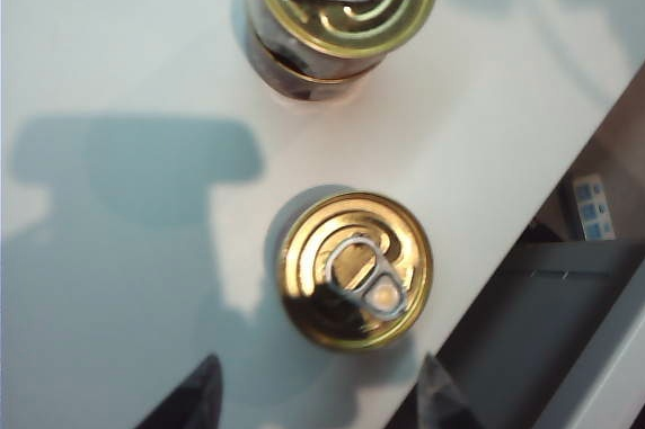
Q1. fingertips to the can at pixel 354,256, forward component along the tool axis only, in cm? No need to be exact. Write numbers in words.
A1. eight centimetres

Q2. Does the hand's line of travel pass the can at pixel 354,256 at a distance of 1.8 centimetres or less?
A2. no

